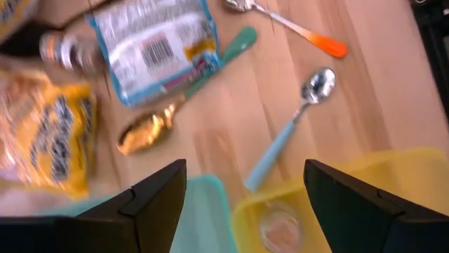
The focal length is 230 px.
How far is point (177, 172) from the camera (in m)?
0.089
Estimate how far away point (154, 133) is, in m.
0.248
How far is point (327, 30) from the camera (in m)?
0.258
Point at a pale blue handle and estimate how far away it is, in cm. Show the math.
Location: (265, 164)
Opposite edges: (248, 188), (294, 123)
Span in pixels = sqrt((294 - 248)**2 + (188 - 123)**2) = 80 px
Real span ~ 9.0 cm
Depth = focal length * real span / span in pixels = 230 * 9.0 / 80 = 25.9 cm
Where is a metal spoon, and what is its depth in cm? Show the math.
Location: (317, 88)
Opposite edges: (245, 182), (331, 70)
Span in pixels = sqrt((331 - 245)**2 + (182 - 70)**2) = 141 px
Real span ~ 15.7 cm
Depth = focal length * real span / span in pixels = 230 * 15.7 / 141 = 25.6 cm
